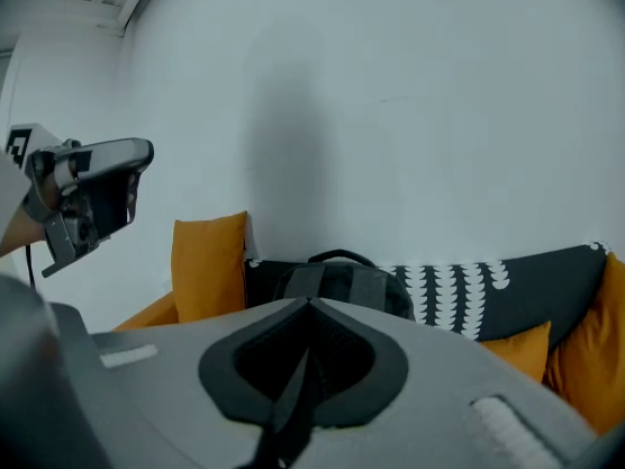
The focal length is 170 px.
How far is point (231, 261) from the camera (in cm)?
46.1
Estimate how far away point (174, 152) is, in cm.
61.4
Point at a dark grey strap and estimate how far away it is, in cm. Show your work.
Location: (368, 292)
Edges: (350, 285), (385, 291)
Apparent span = sqrt((385 - 350)^2 + (291 - 285)^2) = 36 px
Real span: about 6.4 cm
Distance = focal length * real span / apparent span = 170 * 6.4 / 36 = 30.2 cm
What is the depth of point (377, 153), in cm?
33.6
